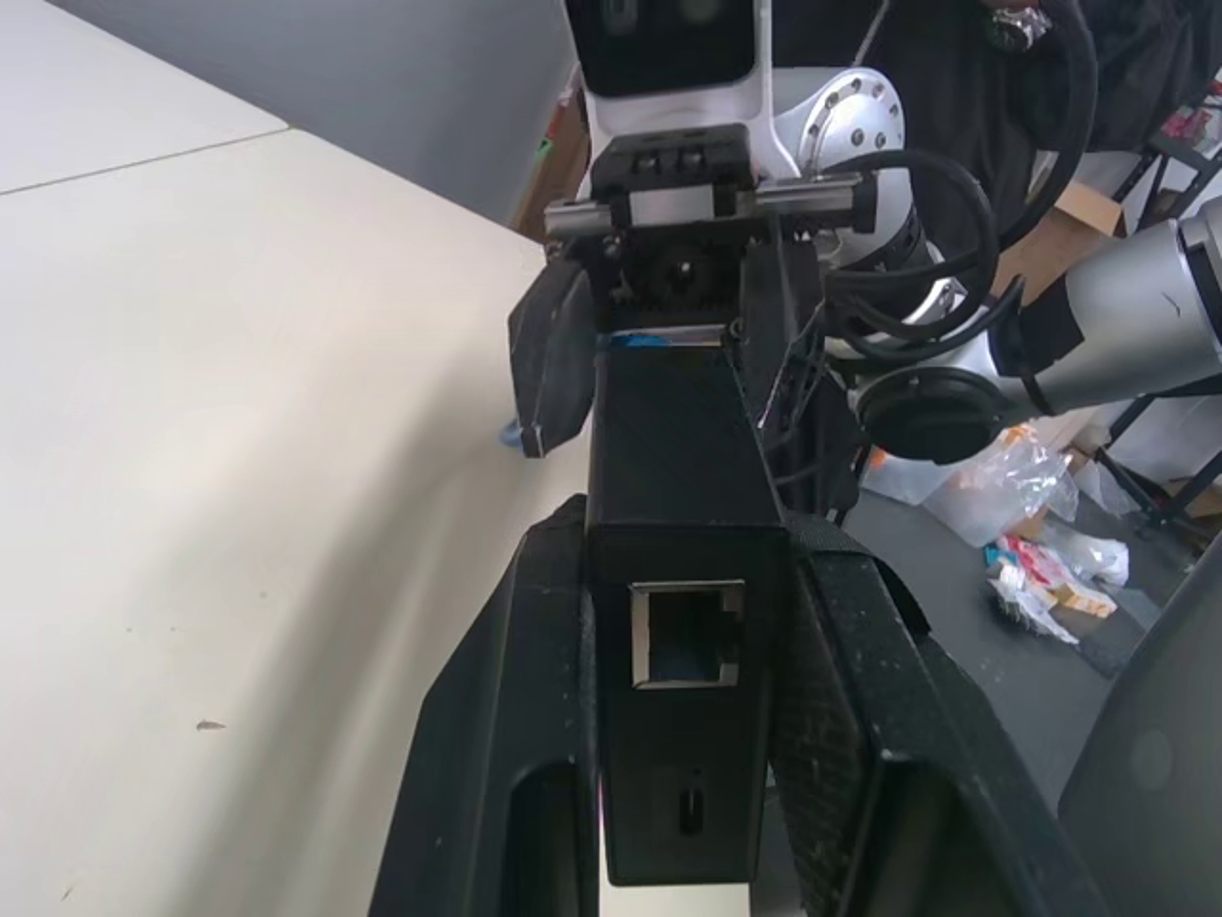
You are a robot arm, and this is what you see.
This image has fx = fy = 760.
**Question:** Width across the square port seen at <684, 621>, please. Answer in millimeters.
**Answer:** I'd say 11 millimeters.

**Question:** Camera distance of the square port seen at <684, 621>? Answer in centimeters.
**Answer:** The square port seen at <684, 621> sits about 7.8 centimeters away.

